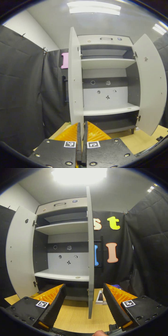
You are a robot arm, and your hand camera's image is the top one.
### please estimate depth for the shoe cabinet at (106,112)
Answer in centimetres.
55 cm.

### Compute the depth of the handle at (106,38) in camera coordinates. Answer in centimetres.
54 cm.

### I need to know: is point (111,32) over 70 cm from the camera? Write 1 for yes and 0 for no.
1

### Please estimate how far point (91,38) lies from point (38,41). Answer in centimetres.
186 cm.

